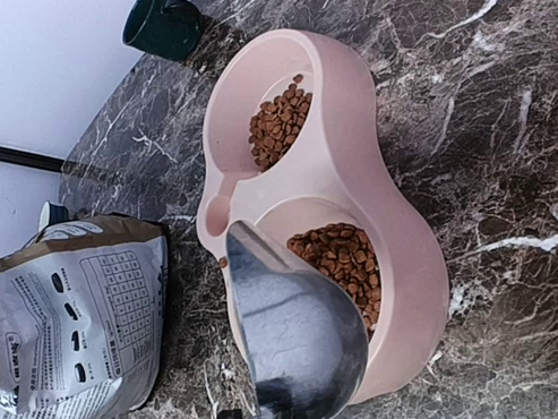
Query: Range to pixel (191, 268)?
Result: 41.1 centimeters
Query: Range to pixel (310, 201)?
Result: 25.2 centimeters
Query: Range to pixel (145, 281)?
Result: 38.1 centimeters
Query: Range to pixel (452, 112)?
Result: 23.7 centimeters
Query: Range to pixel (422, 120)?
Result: 25.2 centimeters
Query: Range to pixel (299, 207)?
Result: 26.5 centimeters
